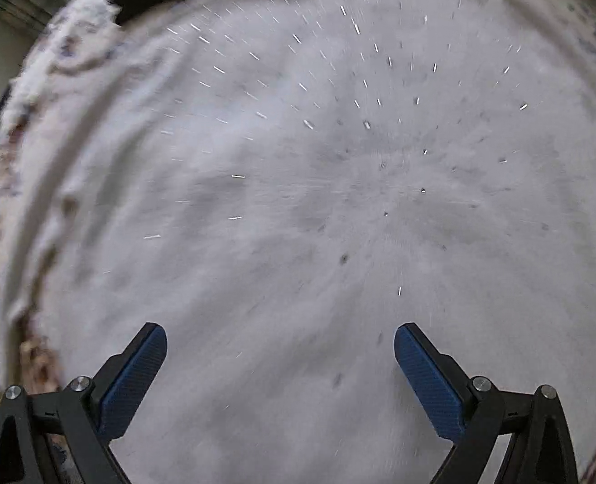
Operator: Work out how far the white garment at [300, 207] is from the surface at [343, 213]. Give it in cm.
Robot: 2.8 cm.
Operator: Need depth of the surface at [289, 336] from the camera. Give it in cm.
Robot: 16.1 cm.
Operator: Now find how far the surface at [310, 215] is from the surface at [269, 249]. Give it in cm.
Robot: 3.3 cm.
Operator: How far off is the surface at [270, 45] from the surface at [495, 232]? Give it in cm.
Robot: 22.1 cm.
Operator: Roughly how far is the surface at [328, 87] from the surface at [289, 336] in the actual scene? Give it in cm.
Robot: 17.0 cm.
